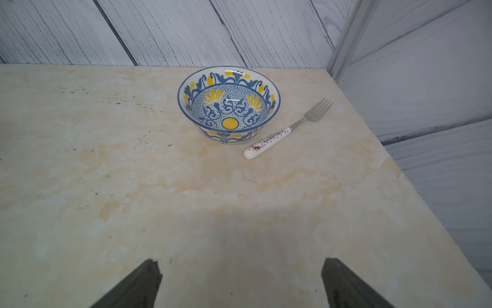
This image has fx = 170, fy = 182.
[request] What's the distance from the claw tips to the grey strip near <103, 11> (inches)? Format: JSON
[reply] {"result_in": 16}
